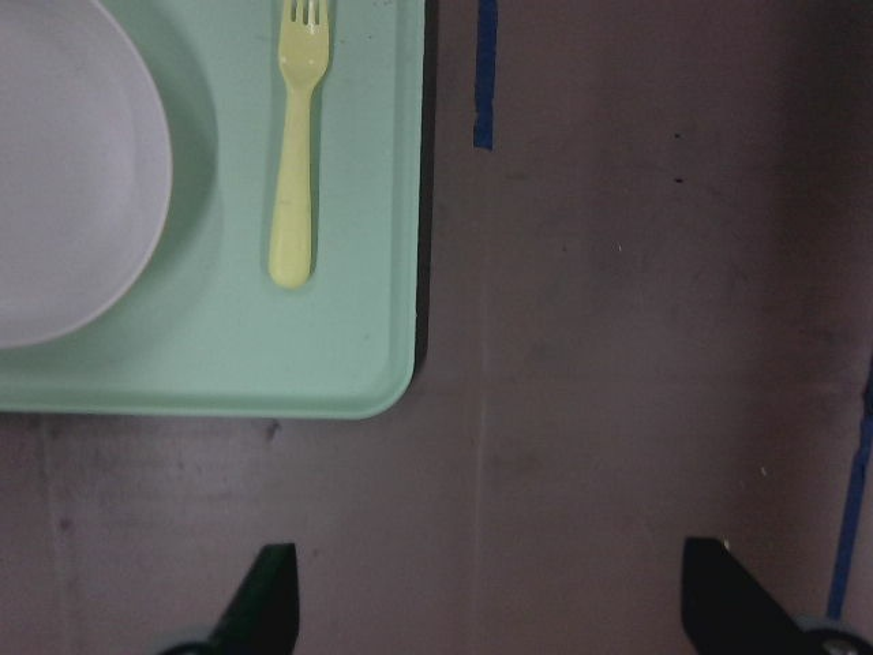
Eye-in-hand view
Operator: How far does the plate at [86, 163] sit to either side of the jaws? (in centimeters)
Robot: left by 19.8 centimeters
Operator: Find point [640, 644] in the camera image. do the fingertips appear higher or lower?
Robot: higher
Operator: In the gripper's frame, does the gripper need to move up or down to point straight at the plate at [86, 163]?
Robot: up
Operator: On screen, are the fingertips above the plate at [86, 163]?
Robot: no
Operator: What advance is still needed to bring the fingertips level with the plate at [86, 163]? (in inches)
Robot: about 7.3 inches
